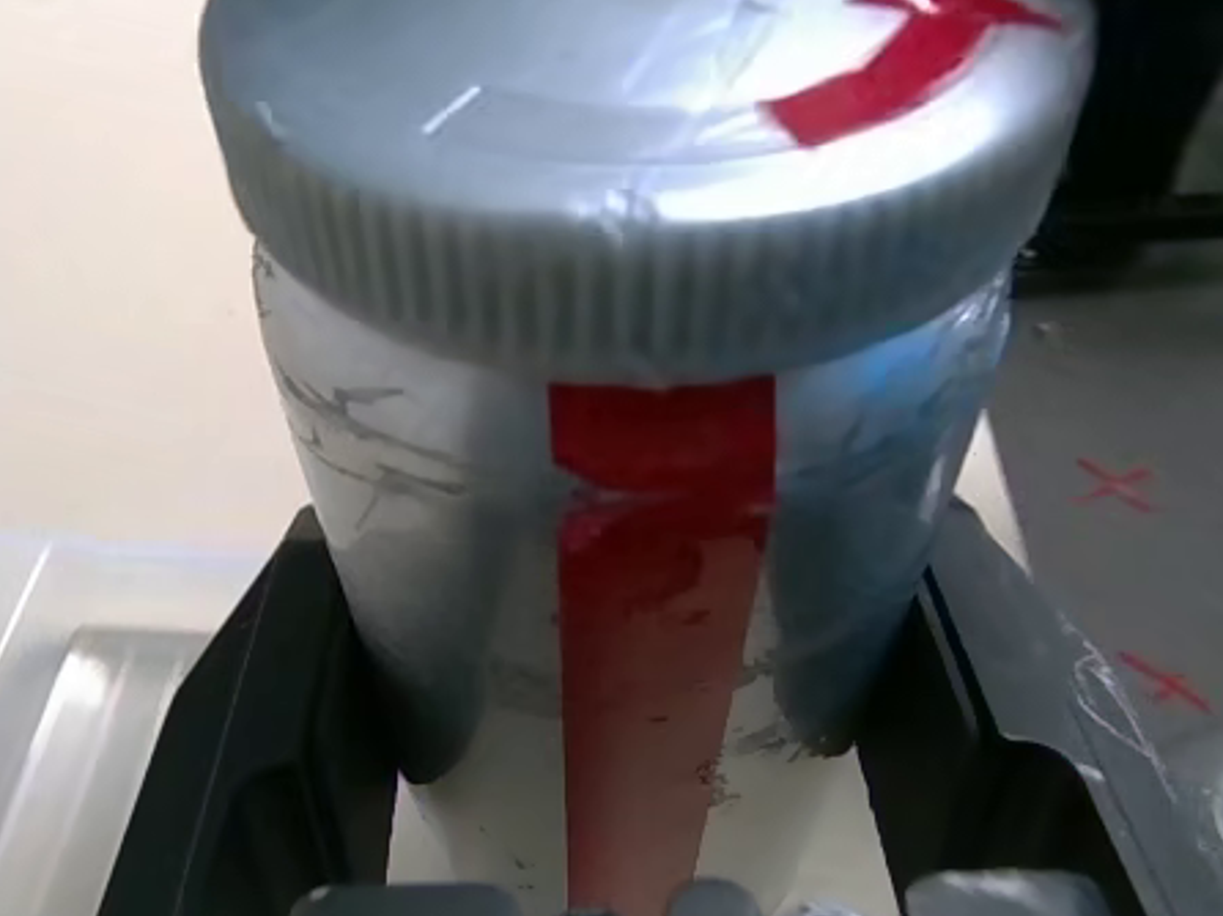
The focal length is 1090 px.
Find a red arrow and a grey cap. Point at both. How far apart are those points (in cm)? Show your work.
Red arrow: pixel (952, 6), depth: about 6.0 cm
Grey cap: pixel (640, 97), depth: about 5.8 cm
Gap in the image plane: about 1.9 cm
Depth gap = 6.0 - 5.8 = 0.2 cm
Distance = sqrt(gap in the image plane^2 + depth gap^2) = sqrt(1.9^2 + 0.2^2) = 1.9 cm
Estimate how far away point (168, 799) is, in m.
0.079
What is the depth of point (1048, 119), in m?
0.056
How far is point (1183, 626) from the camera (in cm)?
110.6
